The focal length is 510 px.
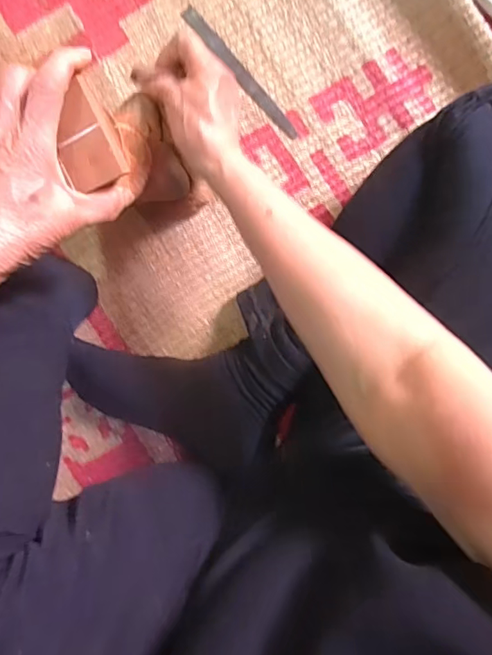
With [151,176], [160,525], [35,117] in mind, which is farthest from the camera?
[151,176]

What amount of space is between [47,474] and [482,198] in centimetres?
33.3

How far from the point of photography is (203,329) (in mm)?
519

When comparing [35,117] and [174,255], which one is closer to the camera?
[35,117]

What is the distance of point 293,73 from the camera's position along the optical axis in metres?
0.470

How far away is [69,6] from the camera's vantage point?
44.6cm

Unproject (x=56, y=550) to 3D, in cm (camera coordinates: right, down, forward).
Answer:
(-8.5, 9.8, 23.7)

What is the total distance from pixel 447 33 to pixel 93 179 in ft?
1.169

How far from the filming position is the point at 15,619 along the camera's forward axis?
191 millimetres

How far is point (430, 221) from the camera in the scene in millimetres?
385

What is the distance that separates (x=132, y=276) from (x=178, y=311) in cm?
5.8

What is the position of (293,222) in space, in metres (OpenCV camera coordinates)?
(0.033, -0.075, 0.355)

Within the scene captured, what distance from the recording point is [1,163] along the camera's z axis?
292mm

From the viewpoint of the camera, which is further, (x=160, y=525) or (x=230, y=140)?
(x=230, y=140)

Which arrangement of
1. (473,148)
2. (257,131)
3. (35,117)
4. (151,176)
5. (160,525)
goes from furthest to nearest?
1. (257,131)
2. (151,176)
3. (473,148)
4. (160,525)
5. (35,117)

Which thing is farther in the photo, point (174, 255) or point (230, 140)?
point (174, 255)

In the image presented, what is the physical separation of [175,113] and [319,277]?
17.6cm

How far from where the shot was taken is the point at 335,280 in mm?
336

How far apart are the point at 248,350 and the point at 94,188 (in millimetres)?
218

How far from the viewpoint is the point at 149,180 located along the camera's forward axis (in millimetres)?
428

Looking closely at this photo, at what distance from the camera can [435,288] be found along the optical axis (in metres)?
0.383

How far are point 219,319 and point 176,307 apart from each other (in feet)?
0.147

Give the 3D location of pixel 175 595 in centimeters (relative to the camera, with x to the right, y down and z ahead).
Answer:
(-4.0, 14.7, 30.2)
